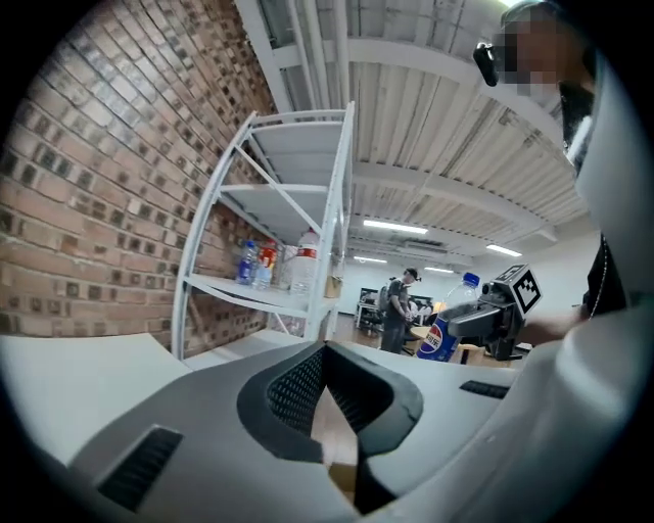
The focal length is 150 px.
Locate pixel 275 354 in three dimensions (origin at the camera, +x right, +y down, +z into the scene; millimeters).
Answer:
(-34, 62, 88)

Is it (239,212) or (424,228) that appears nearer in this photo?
(239,212)

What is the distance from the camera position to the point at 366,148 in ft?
6.094

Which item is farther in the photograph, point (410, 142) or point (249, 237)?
point (410, 142)

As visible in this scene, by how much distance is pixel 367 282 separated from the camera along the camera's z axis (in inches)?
198.26

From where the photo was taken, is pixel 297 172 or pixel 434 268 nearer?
pixel 297 172

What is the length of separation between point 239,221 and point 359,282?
4626 mm

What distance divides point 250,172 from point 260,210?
0.342 metres

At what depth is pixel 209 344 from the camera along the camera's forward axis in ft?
2.287

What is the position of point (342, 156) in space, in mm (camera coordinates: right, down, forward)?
(59, -386, 522)

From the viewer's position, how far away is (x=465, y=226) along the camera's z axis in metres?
2.870

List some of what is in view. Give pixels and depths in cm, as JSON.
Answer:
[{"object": "bottle", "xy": [441, 329], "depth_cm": 20.1}]

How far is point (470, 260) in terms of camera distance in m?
3.919

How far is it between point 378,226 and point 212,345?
110.42 inches

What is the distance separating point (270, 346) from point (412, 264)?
16.500ft

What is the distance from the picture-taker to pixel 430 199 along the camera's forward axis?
2.468 meters

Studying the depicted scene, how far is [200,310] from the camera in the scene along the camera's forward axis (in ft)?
2.140

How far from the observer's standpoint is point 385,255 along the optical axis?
4.896m
